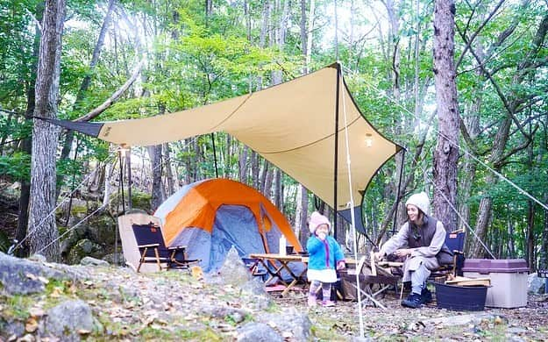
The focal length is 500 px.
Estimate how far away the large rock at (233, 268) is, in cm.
402.0
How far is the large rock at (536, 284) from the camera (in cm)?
638.3
